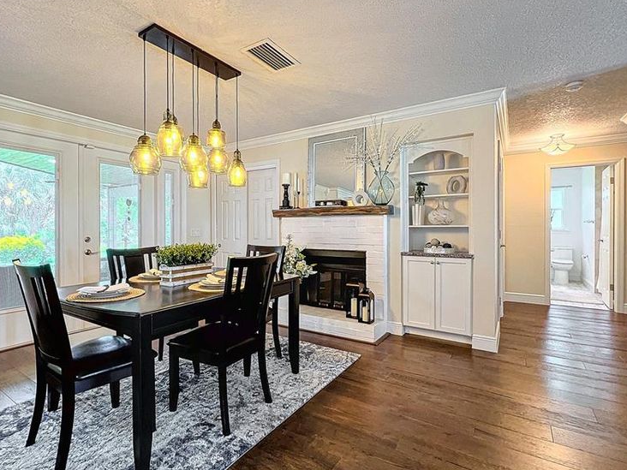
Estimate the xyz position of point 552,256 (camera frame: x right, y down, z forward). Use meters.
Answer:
(5.28, 0.47, 7.90)

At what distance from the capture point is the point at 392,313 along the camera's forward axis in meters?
3.95

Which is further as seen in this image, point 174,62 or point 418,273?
point 418,273

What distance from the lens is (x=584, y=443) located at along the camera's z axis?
79.3 inches

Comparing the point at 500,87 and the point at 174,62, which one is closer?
the point at 174,62

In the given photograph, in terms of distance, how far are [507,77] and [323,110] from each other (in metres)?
1.73

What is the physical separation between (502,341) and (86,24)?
4564mm

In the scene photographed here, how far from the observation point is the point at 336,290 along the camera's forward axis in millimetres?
4290

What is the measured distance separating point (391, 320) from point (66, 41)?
3.85m

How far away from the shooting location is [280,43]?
2.35 m

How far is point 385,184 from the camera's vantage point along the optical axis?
3962mm

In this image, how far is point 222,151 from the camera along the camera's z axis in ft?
8.80

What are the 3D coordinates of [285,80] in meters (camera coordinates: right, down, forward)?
(-0.25, -1.36, 2.95)

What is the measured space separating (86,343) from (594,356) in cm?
423

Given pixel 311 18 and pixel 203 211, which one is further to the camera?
pixel 203 211

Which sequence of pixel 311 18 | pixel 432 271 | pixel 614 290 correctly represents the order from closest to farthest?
1. pixel 311 18
2. pixel 432 271
3. pixel 614 290

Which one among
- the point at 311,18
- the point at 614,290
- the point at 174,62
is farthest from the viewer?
the point at 614,290

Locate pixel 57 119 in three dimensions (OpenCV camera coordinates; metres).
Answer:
(-2.80, -1.27, 3.55)

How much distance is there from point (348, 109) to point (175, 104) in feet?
6.02

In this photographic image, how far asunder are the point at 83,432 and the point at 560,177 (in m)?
9.28

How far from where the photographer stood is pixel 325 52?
2.51m

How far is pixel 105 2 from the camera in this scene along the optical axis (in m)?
1.86

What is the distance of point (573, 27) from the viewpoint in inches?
89.6
